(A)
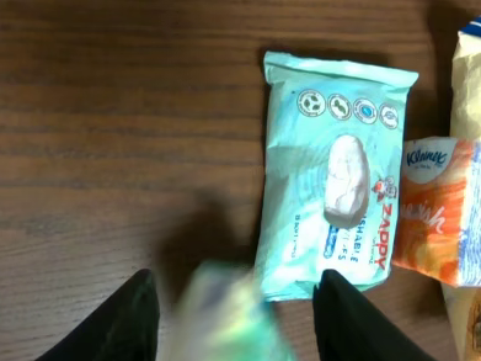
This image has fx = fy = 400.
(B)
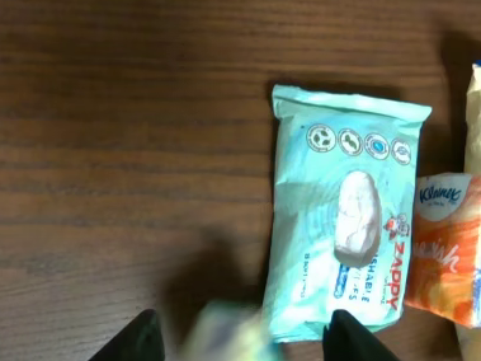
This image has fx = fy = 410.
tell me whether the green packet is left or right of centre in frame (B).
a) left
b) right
b

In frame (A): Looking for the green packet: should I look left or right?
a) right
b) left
a

